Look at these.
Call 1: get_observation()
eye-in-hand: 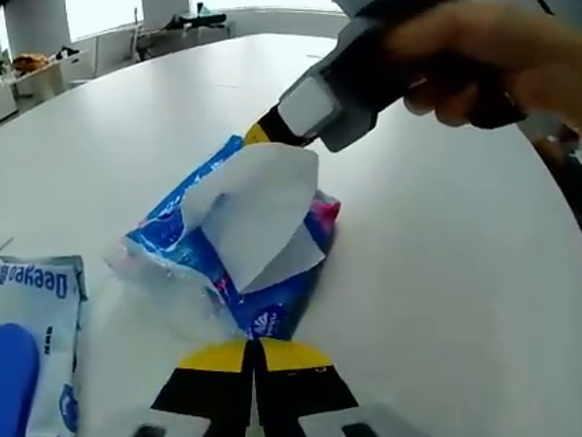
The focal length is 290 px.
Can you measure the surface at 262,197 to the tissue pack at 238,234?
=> My estimate is 0.021 m.
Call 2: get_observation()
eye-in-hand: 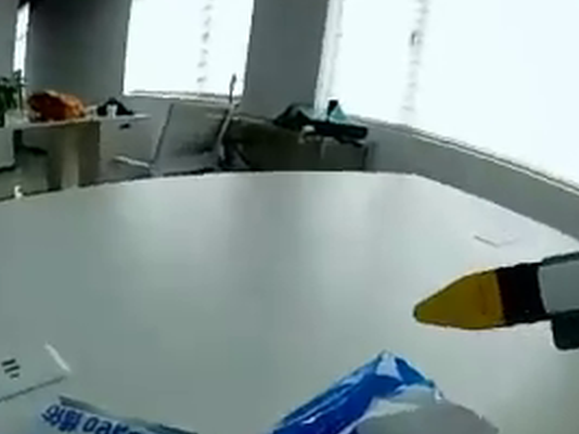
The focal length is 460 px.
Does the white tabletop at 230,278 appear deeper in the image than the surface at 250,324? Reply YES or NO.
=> YES
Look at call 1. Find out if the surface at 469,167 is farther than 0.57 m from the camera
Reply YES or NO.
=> NO
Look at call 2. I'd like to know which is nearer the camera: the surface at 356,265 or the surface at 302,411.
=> It's the surface at 302,411.
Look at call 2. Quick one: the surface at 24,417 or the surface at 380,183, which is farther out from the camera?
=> That would be the surface at 380,183.
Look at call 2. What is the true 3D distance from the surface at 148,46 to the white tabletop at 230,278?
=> 4.481 m or so.
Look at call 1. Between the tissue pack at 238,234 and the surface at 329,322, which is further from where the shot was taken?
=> The surface at 329,322 is further.
